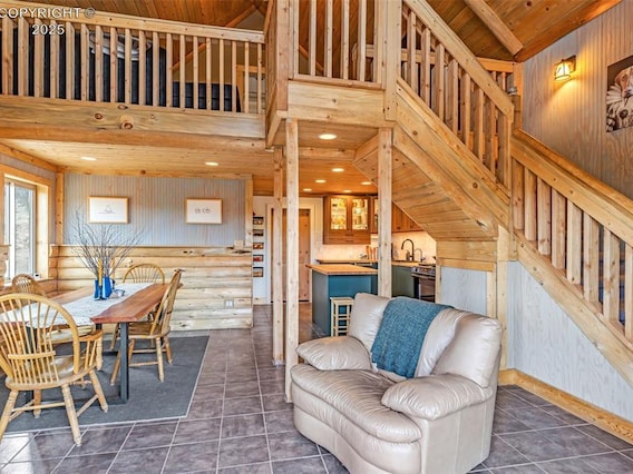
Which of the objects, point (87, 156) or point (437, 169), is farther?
point (87, 156)

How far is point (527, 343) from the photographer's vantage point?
130 inches

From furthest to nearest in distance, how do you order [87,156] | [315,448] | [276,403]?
[87,156] → [276,403] → [315,448]

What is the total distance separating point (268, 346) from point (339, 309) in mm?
1021

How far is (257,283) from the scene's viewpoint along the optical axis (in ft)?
25.3

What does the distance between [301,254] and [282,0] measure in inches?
219

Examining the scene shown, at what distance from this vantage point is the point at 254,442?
2.41 metres

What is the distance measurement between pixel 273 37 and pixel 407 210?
7.20ft

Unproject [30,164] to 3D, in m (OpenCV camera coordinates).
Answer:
(-3.56, -0.91, 4.55)

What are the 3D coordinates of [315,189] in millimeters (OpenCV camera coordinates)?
(-15, -916, 7153)

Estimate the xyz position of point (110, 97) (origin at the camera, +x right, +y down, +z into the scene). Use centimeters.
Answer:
(-197, -134, 351)

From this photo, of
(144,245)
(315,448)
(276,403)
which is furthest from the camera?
(144,245)

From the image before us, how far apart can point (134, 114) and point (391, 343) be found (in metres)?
3.11

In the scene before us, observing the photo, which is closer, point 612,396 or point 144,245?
point 612,396

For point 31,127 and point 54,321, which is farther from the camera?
point 31,127

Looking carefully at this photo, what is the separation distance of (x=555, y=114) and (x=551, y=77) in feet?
1.46

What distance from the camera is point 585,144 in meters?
3.85

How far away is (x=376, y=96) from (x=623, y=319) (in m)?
2.53

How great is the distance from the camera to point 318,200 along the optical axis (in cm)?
786

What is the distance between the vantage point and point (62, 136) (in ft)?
11.4

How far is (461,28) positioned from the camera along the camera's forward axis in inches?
200

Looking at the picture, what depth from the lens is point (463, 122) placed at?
341 cm

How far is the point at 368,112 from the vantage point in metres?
3.09
